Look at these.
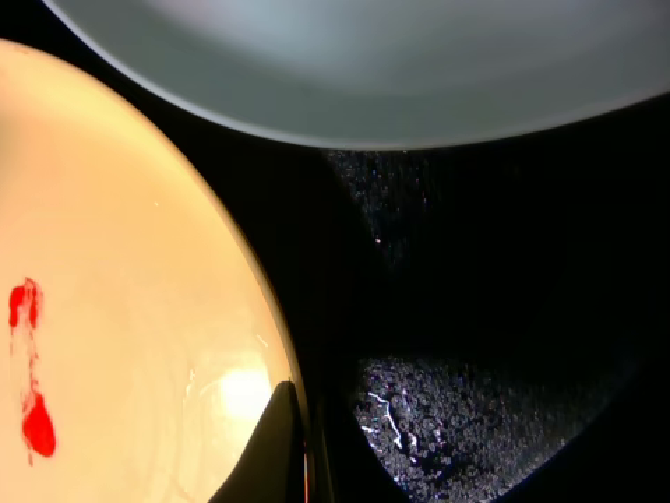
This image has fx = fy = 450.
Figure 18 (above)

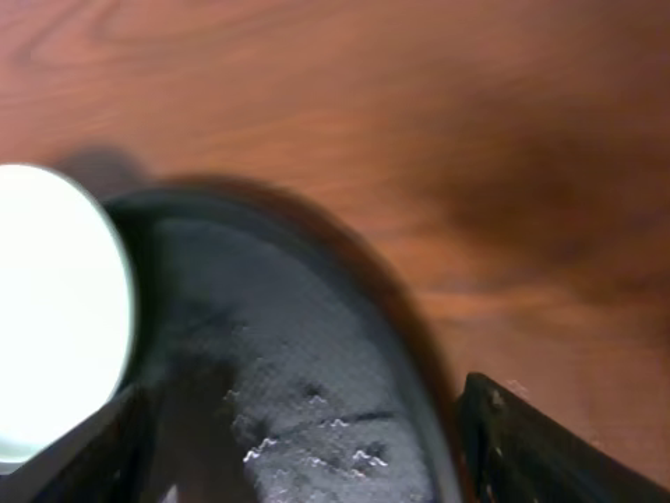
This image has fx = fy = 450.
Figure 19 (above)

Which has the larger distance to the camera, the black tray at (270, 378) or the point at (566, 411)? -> The black tray at (270, 378).
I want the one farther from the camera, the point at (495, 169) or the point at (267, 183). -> The point at (267, 183).
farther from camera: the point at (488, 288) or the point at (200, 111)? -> The point at (200, 111).
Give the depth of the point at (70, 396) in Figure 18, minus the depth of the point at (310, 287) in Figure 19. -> -12.9 cm.
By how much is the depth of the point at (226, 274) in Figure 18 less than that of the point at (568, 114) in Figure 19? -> 12.6 cm.
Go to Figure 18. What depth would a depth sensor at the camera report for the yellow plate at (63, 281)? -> 10.3 cm.
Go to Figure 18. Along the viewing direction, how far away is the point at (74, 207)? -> 10.1 cm.
